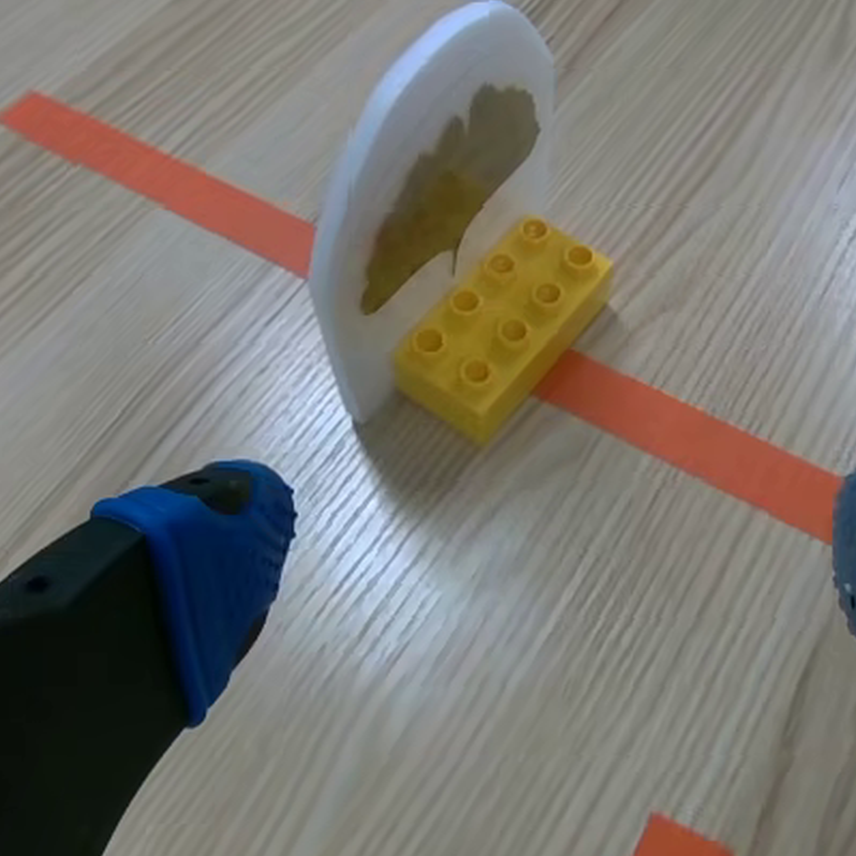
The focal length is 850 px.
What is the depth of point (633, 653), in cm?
20.9
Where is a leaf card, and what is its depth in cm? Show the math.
Position in the image: (434, 211)
Edges: (320, 320), (541, 44)
Size in the image = √((541 − 320)² + (320 − 44)²) = 354 px
Physical size ≈ 8.4 cm
Distance from the camera = focal length × physical size ÷ size in the image = 850 × 8.4 ÷ 354 = 20.2 cm
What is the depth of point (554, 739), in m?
0.200
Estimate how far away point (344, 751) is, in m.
0.201
